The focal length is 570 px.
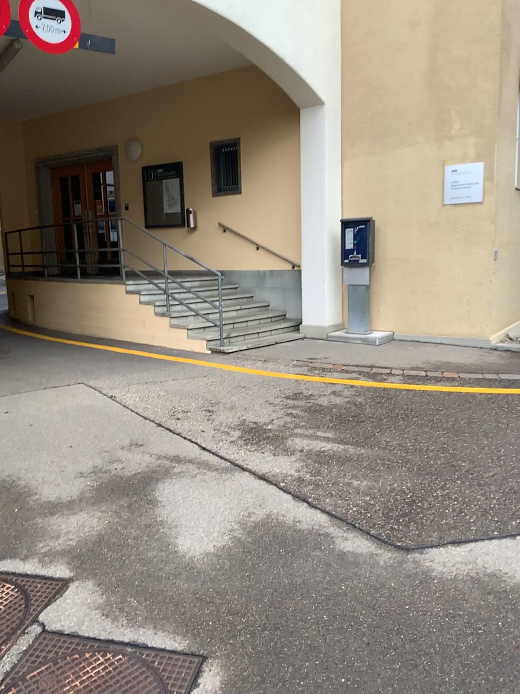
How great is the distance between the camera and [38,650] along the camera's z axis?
220 centimetres

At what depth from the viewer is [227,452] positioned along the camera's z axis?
4.10m

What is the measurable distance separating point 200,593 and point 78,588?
551 millimetres

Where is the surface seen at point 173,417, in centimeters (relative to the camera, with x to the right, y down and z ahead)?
(-72, 65, 482)

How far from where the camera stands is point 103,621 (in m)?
2.36

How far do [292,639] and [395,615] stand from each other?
0.46 m

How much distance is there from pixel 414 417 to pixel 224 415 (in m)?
1.59

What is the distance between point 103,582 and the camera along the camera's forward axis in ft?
8.56

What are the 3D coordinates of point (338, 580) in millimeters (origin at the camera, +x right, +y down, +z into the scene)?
(362, 1094, 2615)

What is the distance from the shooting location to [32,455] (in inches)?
159

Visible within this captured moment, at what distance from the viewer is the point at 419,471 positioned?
3.75 metres

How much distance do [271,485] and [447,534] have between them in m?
1.09

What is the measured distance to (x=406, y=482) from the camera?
11.8 feet

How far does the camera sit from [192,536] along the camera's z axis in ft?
9.82

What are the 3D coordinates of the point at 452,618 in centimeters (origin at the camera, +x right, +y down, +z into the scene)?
(79, 114, 236)

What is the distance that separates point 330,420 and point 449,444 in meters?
0.98

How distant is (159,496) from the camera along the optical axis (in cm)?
344
